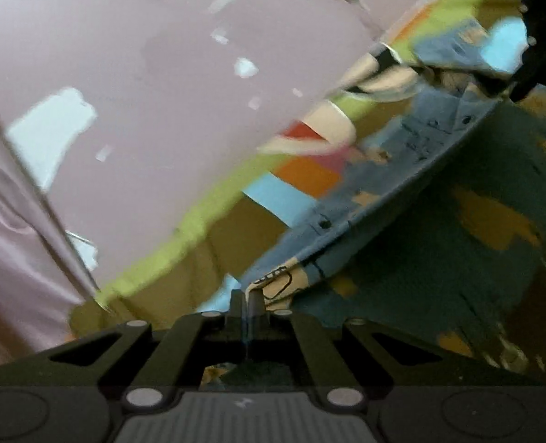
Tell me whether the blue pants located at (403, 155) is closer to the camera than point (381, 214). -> no
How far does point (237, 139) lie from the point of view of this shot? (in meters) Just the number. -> 0.468
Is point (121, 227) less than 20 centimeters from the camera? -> no
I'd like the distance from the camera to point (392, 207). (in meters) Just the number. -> 0.279
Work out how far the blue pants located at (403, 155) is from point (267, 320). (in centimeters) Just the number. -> 26.6
